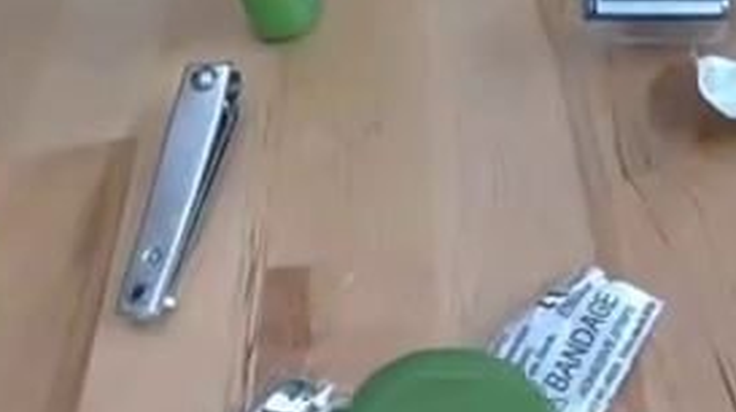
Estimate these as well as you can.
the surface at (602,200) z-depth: 21.4 cm
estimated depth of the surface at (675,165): 21.6 cm
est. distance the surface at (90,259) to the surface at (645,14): 16.3 cm
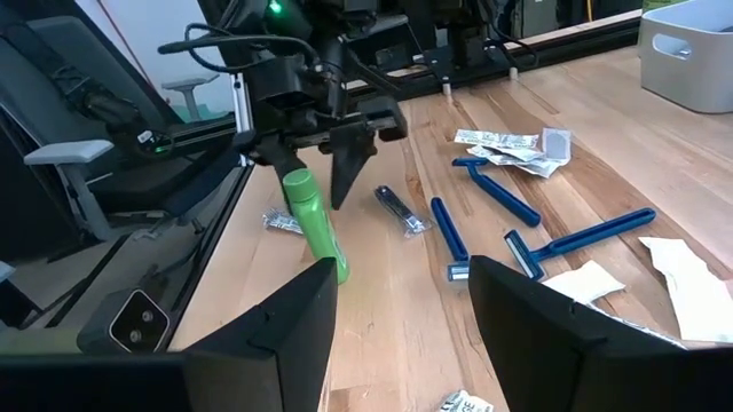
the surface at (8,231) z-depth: 133.8 cm
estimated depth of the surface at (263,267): 34.9 cm
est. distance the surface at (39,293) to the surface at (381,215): 247.6 cm
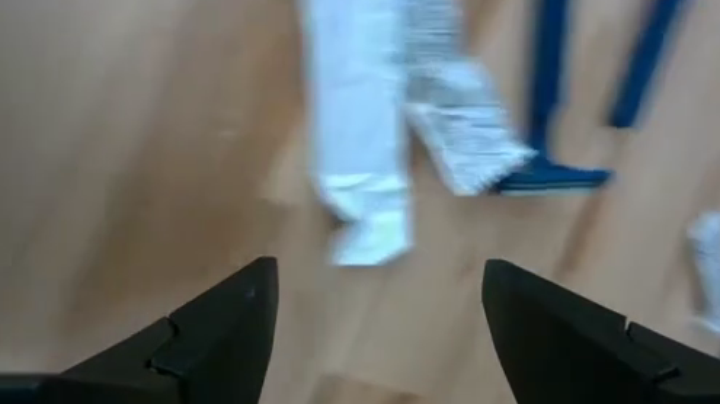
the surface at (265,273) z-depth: 9.5 cm
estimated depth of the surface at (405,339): 15.5 cm
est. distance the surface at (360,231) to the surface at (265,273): 3.9 cm
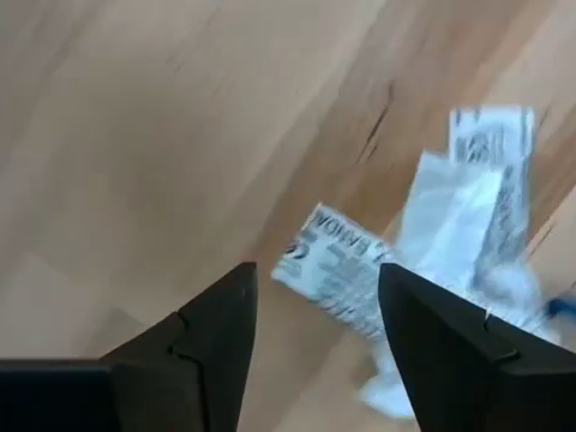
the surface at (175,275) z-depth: 12.4 cm
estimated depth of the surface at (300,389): 13.3 cm
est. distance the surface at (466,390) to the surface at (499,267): 8.0 cm
